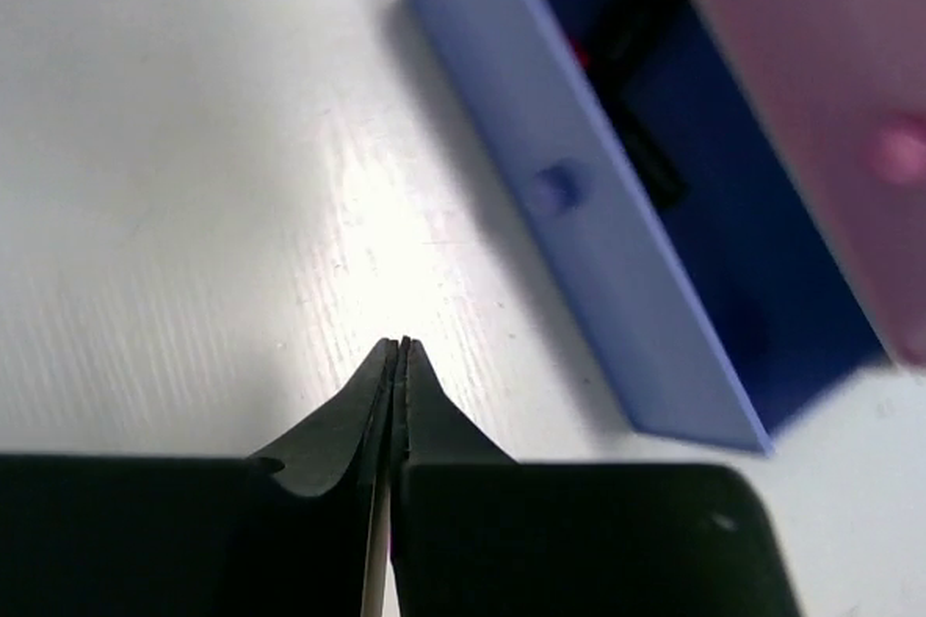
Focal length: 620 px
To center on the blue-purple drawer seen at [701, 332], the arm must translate right.
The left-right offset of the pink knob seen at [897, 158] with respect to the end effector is 140 mm to the right.
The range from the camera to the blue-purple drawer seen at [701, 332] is 199 mm.
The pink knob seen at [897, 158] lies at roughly 173 mm from the camera.
